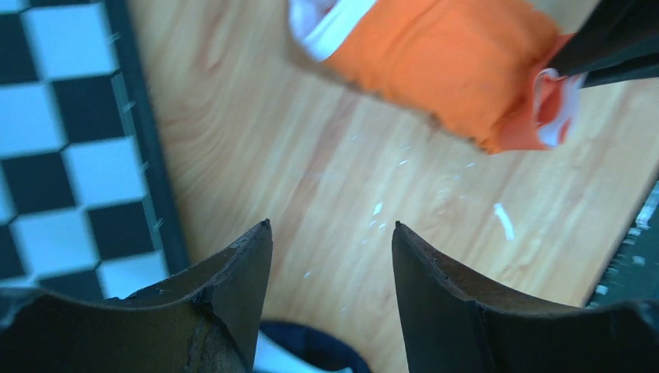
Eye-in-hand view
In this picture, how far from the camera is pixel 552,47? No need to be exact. 23 cm
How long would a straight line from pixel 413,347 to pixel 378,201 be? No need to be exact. 15 cm
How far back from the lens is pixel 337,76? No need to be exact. 23 cm
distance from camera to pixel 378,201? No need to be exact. 25 cm
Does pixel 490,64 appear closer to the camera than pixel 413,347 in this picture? No
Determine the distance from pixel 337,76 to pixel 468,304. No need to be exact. 19 cm
